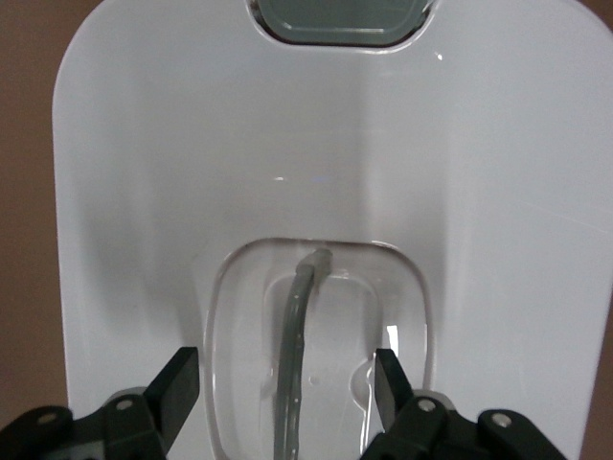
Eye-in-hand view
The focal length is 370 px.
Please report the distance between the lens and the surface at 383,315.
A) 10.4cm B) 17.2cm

B

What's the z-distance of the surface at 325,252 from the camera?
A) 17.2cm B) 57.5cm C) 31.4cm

A

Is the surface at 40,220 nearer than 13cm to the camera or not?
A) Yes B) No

B

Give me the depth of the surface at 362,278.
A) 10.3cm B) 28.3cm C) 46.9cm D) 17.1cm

D

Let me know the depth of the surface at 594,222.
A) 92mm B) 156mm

B

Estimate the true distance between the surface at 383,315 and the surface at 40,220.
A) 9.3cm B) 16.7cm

B

